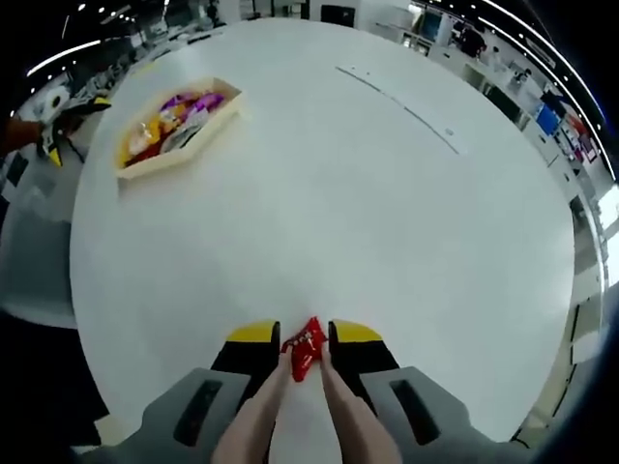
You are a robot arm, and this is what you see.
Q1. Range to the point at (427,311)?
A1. about 14.1 cm

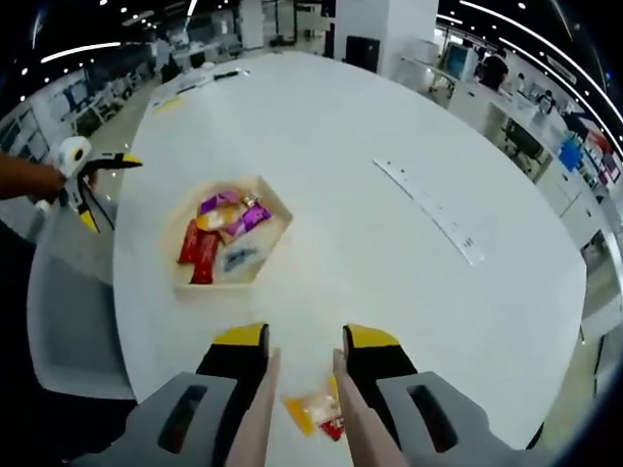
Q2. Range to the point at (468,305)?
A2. about 26.1 cm

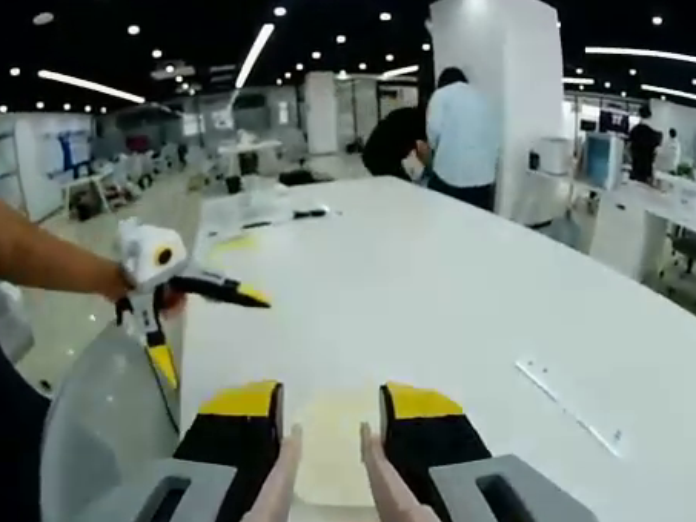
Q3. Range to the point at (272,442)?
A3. about 7.4 cm

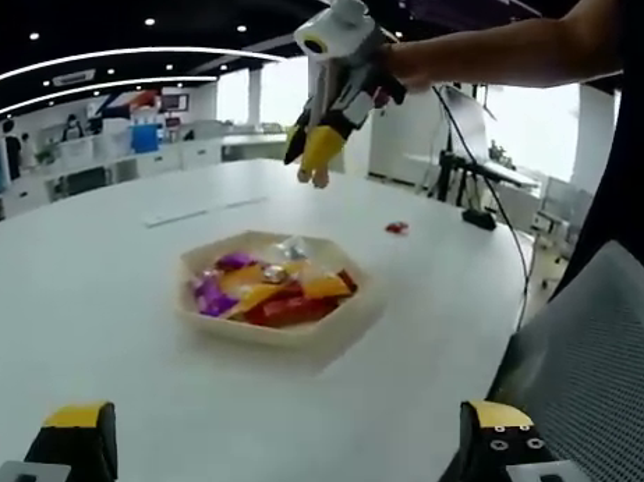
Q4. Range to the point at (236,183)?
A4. about 84.7 cm

